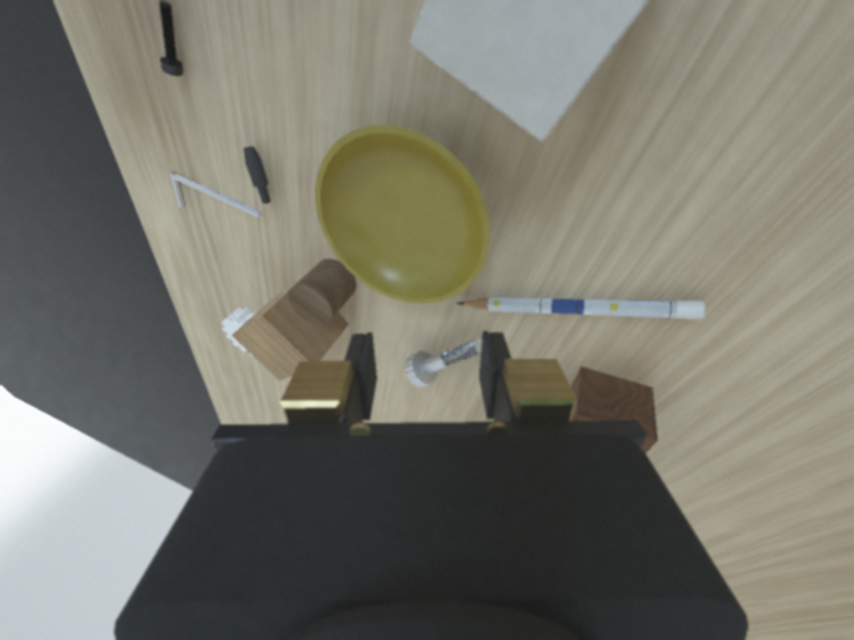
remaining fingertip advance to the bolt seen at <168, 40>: 10.8 cm
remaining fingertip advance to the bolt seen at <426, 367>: 8.4 cm
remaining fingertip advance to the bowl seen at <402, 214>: 8.2 cm
